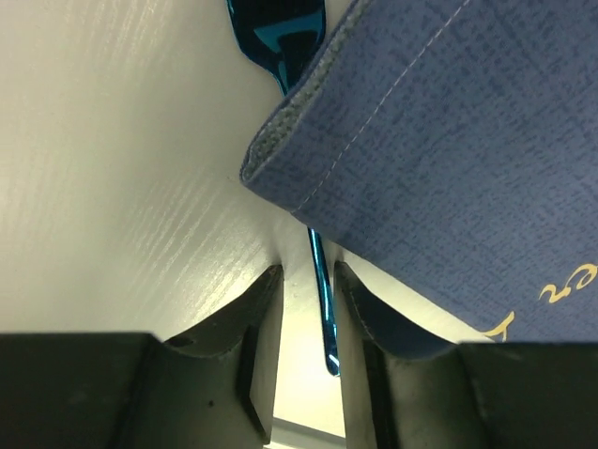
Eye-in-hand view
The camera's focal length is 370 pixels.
* **pixel 174,97–pixel 470,325 distance (mm):** 154
* **farther of pixel 498,209 and pixel 514,322:** pixel 514,322
* **pixel 470,325-pixel 110,45 closer to camera:** pixel 110,45
